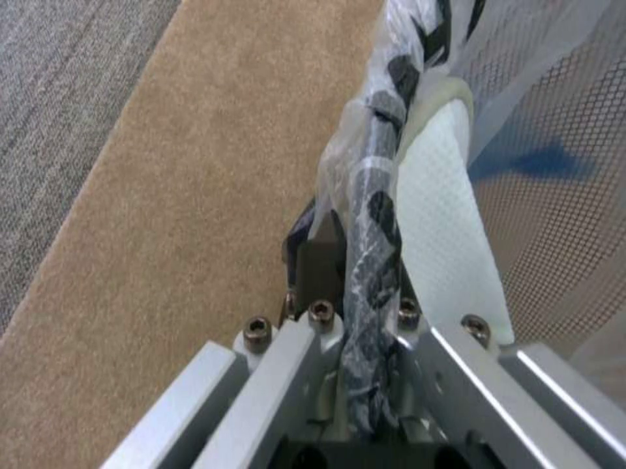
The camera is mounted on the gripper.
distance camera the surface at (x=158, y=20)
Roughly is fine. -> Close to 51 centimeters.
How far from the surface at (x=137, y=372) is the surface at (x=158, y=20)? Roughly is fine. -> 41 centimeters or so.
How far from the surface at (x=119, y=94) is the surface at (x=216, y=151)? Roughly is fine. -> It's about 15 centimeters.
